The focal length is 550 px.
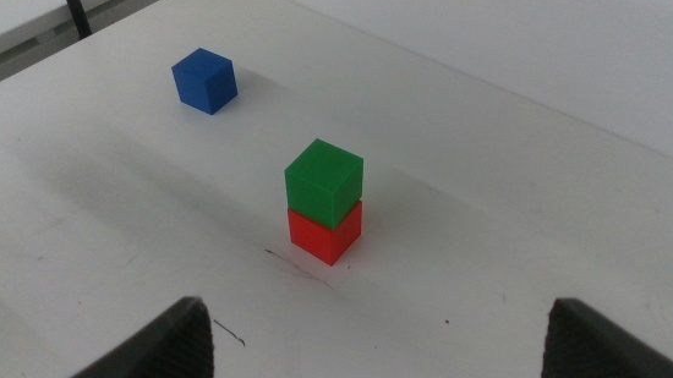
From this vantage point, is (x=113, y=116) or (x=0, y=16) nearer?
(x=113, y=116)

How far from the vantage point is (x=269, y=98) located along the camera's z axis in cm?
70.3

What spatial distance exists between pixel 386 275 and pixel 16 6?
717 millimetres

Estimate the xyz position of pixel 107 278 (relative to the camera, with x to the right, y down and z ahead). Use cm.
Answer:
(-21.3, 8.3, 51.9)

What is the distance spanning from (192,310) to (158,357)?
0.056ft

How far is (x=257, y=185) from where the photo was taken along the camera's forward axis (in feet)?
1.970

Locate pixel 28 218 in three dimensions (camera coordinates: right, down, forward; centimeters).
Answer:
(-31.3, 3.0, 56.9)

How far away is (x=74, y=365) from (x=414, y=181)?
36.8 centimetres

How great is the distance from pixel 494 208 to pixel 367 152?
156 mm

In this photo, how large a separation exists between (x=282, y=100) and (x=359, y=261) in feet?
0.866

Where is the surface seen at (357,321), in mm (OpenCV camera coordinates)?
(19, 117, 489)

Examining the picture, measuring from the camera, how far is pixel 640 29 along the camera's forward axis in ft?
1.881

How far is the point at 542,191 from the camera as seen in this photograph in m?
0.596

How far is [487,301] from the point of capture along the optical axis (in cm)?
50.3

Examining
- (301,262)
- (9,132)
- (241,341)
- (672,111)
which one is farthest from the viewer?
(9,132)

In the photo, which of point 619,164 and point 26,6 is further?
point 26,6

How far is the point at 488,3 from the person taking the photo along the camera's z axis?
26.08 inches

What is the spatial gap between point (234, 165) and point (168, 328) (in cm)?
53.3

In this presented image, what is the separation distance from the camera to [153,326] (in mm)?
100

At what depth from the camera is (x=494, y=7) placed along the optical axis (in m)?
0.661

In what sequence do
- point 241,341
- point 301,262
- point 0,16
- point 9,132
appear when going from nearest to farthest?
point 241,341, point 301,262, point 9,132, point 0,16

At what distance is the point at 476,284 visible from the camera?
1.690 feet

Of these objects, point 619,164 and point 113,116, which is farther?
point 113,116
